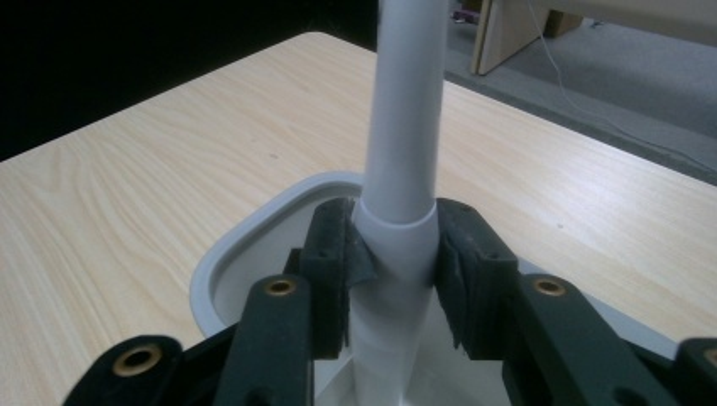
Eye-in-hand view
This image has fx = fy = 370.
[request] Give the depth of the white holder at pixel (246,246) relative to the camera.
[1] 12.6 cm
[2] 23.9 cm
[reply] 1
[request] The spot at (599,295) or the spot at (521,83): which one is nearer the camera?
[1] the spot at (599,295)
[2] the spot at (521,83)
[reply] 1
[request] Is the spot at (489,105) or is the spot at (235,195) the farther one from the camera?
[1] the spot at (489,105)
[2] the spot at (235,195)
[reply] 1
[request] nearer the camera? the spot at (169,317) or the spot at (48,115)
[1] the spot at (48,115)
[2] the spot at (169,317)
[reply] 2
